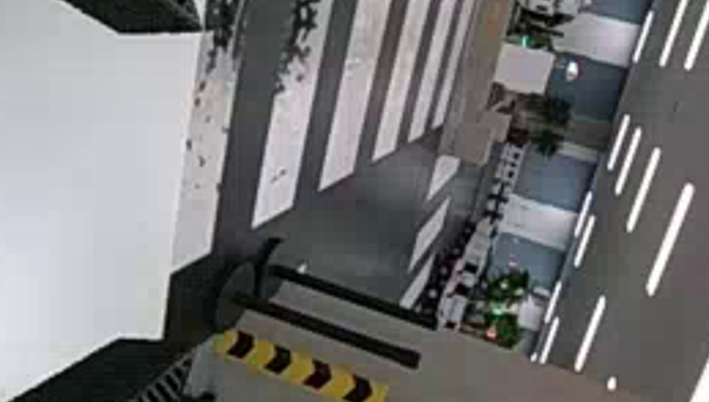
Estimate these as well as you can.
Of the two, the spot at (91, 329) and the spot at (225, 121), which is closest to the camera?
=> The spot at (91, 329).
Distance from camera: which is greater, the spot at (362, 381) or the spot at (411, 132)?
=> The spot at (411, 132).
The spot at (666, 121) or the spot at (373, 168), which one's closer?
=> The spot at (373, 168).
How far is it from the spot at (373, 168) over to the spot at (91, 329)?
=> 3.79 m.
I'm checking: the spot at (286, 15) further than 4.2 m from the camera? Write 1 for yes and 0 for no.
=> 0
